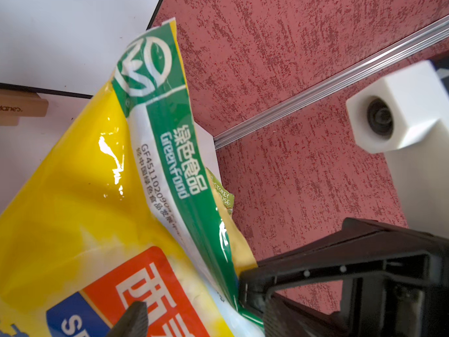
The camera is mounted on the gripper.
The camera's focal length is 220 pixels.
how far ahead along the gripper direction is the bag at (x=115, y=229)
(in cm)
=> ~2.1 cm.
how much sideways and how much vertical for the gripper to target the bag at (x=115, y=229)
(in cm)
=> 4.3 cm left and 2.4 cm up.
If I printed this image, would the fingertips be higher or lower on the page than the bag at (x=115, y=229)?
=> Lower.
